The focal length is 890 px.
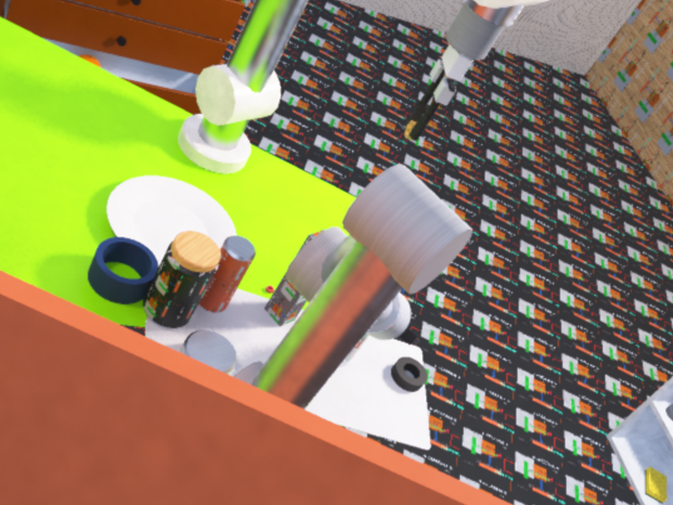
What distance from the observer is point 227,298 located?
56.10 inches

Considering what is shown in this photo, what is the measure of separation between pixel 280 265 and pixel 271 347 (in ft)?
0.66

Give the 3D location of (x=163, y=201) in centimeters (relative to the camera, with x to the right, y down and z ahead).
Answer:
(-30.2, -9.0, 157.0)

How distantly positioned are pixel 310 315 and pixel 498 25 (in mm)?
534

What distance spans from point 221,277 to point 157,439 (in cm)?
69.5

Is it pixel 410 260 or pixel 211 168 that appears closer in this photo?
pixel 410 260

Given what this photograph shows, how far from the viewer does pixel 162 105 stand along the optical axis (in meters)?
1.77

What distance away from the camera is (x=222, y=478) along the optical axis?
72.0cm

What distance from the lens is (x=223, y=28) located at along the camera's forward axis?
262.5cm

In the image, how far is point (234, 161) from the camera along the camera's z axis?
169.3 cm

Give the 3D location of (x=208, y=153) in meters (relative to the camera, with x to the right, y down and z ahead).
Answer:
(-0.237, -0.184, 1.671)

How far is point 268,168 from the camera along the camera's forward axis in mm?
1782

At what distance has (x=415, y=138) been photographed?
54.90 inches

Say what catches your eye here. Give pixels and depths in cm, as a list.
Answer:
- plate [164, 212]: 155.2 cm
- jar [182, 278]: 130.4 cm
- can [228, 273]: 138.1 cm

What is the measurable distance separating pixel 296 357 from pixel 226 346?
36.2 centimetres

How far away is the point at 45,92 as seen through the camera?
1.64 metres
